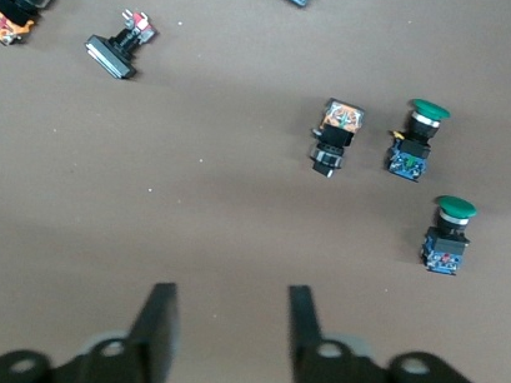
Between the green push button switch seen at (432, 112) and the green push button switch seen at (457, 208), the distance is 11 centimeters.
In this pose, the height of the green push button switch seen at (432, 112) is 3 centimeters.
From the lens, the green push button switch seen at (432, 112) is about 47 centimeters away.
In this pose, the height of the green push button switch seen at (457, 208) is 3 centimeters.
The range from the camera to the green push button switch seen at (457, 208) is 50 centimeters.
